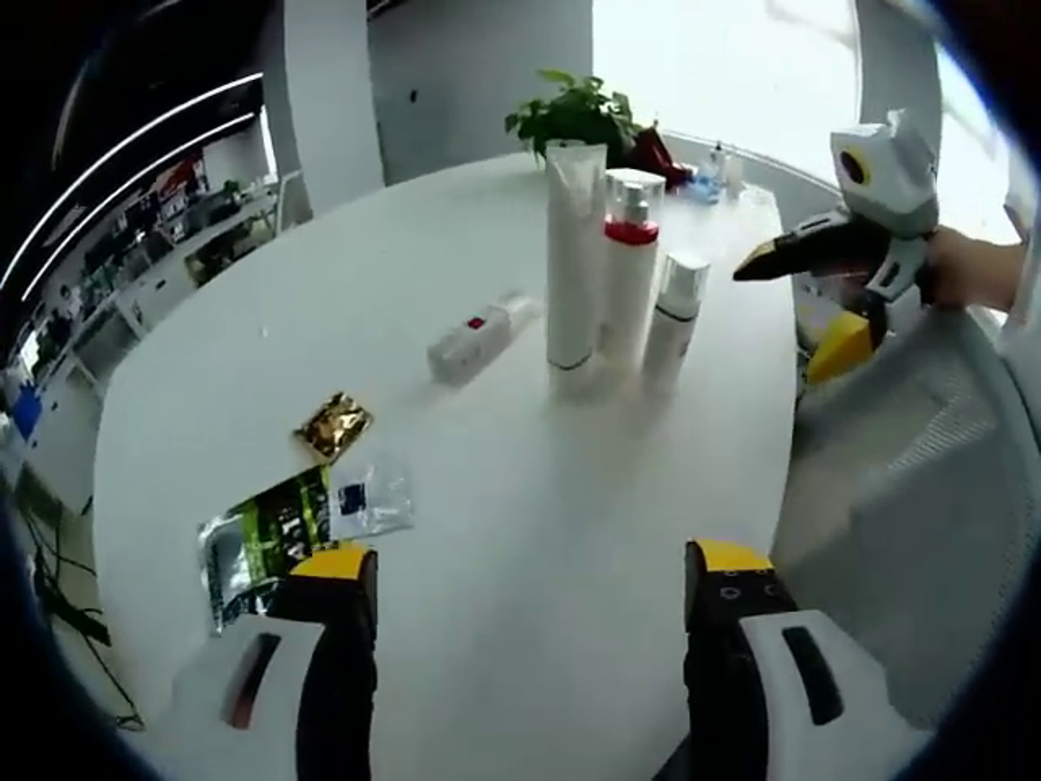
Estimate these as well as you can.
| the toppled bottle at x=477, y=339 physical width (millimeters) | 43 |
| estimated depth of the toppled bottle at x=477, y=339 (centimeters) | 30 |
